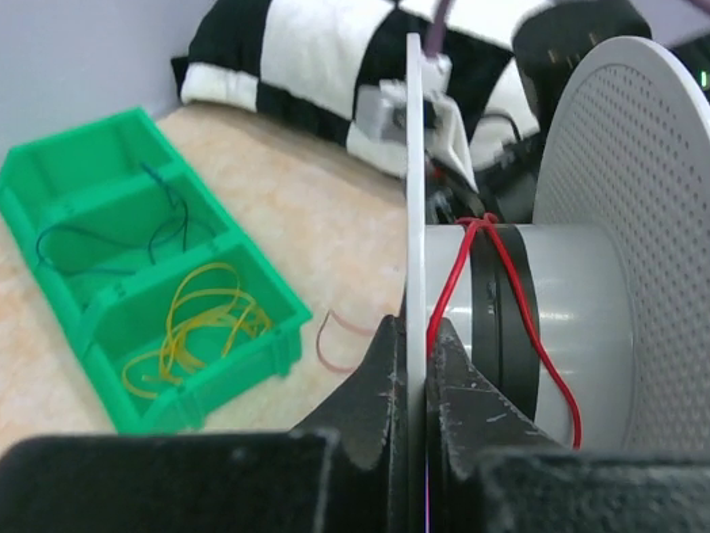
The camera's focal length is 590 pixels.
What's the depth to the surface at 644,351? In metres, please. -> 0.147 metres
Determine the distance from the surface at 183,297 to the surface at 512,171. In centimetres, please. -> 35.3 centimetres
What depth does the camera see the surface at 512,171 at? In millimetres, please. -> 344 millimetres
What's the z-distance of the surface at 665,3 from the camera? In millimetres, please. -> 707 millimetres
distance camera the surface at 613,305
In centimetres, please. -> 15.8 centimetres
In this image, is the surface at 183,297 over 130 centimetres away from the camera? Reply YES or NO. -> NO
